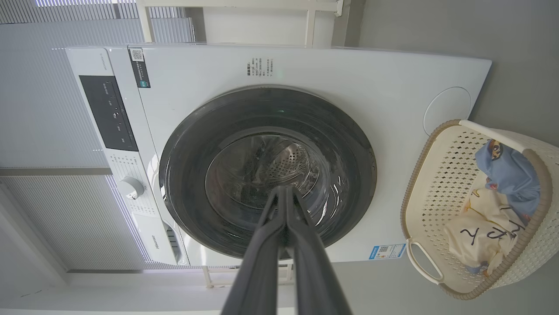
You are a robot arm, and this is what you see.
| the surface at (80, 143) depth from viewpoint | 1.165 m |
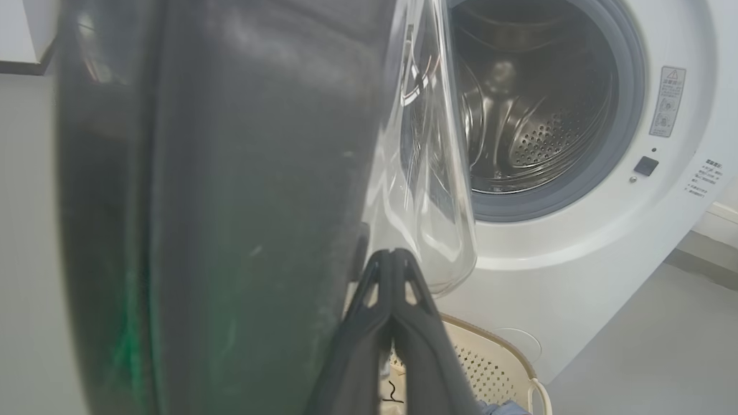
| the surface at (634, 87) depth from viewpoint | 0.371 m |
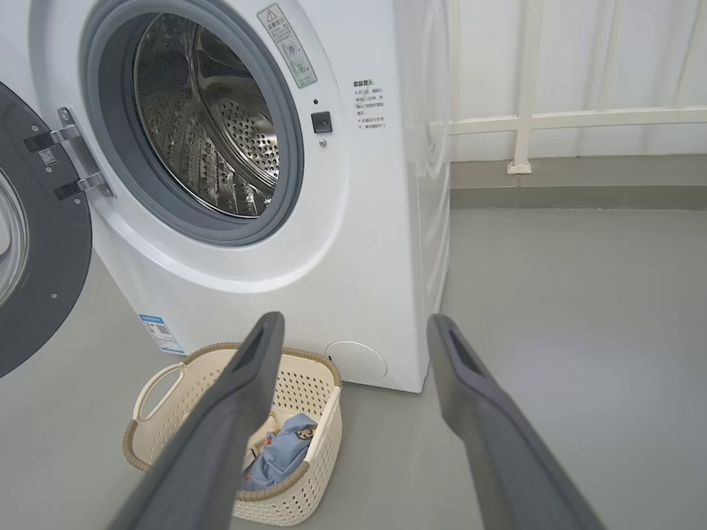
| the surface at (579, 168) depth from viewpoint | 1.069 m |
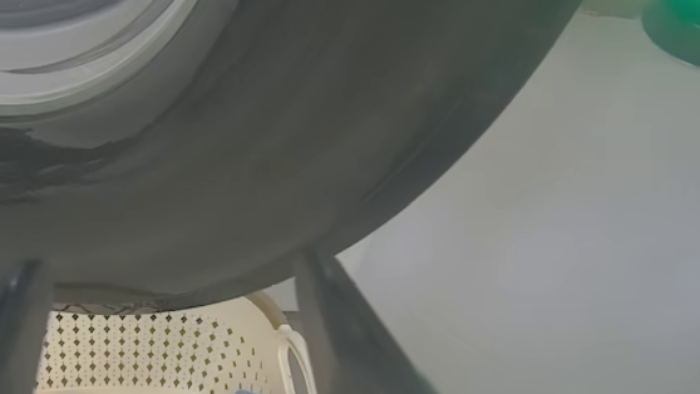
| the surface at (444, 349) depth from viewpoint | 0.623 m |
